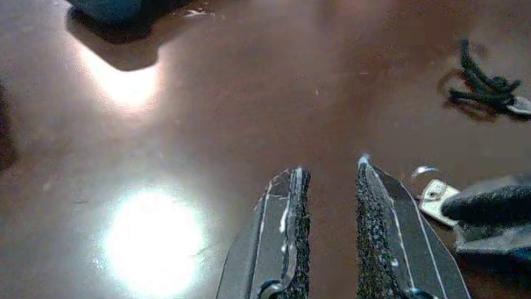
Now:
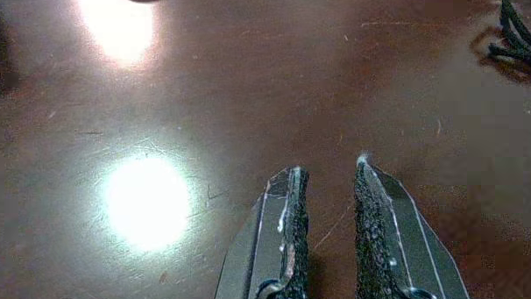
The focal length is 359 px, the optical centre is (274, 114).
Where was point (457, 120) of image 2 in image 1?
[423, 163]
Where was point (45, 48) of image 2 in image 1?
[42, 123]
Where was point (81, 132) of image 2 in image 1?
[73, 202]
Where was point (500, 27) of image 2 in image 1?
[462, 69]
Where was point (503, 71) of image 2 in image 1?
[465, 112]
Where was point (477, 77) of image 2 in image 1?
[443, 119]
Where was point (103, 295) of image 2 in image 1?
out of view
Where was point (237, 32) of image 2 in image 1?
[217, 94]
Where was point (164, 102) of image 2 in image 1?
[149, 167]
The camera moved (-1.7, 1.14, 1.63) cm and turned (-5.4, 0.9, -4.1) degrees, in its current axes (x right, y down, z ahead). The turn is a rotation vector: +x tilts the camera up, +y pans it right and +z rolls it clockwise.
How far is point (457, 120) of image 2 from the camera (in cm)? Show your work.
In image 1: (423, 163)
Lens distortion: small
Corrected for the turn = (423, 163) rotated by (5.4, -0.9, 4.1) degrees = (412, 139)
Disparity in x = 412 - 457 = -45 px
Pixels from centre = 412 - 274 = 138 px
Depth = (focal length × move right - pixels from centre × move ahead) / disparity = (359 × (-1.7) - 138 × 1.63) / (-45) = (-610.3 - 224.94) / (-45) = -835.24 / (-45) = 18.6 cm
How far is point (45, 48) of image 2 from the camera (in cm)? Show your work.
In image 1: (42, 123)
Lens distortion: small
Corrected for the turn = (42, 123) rotated by (5.4, -0.9, 4.1) degrees = (34, 72)
Disparity in y = 72 - 48 = 24 px
Pixels from centre = 72 - 114 = -42 px
Depth = (focal length × move down - pixels from centre × move ahead) / disparity = (359 × 1.14 - (-42) × 1.63) / 24 = (409.26 - (-68.46)) / 24 = 477.72 / 24 = 19.9 cm
